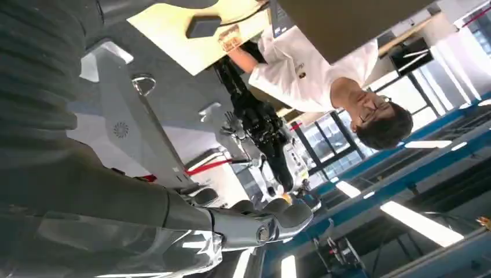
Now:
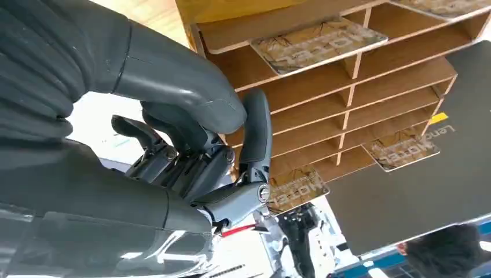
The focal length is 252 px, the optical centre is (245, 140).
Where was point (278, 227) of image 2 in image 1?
[255, 147]
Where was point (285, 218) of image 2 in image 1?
[260, 139]
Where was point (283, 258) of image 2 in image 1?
[263, 171]
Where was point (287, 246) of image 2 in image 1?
[266, 162]
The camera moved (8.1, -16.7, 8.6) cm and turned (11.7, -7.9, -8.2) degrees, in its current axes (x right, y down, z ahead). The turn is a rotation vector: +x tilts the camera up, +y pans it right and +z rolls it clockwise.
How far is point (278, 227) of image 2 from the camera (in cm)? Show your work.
Same point in image 1: (255, 147)
Lens distortion: small
Corrected for the turn = (255, 147) rotated by (-11.7, 7.9, 8.2) degrees = (286, 204)
Parallax in y = 204 − 227 = -23 px
Pixels from centre = 204 − 140 = 64 px
Depth = (focal length × move down − pixels from centre × move ahead) / parallax = (252 × (-16.7) − 64 × 8.6) / (-23) = (-4208.4 − 550.4) / (-23) = -4758.8 / (-23) = 206.9 cm
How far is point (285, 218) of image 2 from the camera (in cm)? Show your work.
Same point in image 1: (260, 139)
Lens distortion: small
Corrected for the turn = (260, 139) rotated by (-11.7, 7.9, 8.2) degrees = (292, 196)
Parallax in y = 196 − 218 = -22 px
Pixels from centre = 196 − 140 = 56 px
Depth = (focal length × move down − pixels from centre × move ahead) / parallax = (252 × (-16.7) − 56 × 8.6) / (-22) = (-4208.4 − 481.6) / (-22) = -4690 / (-22) = 213.2 cm
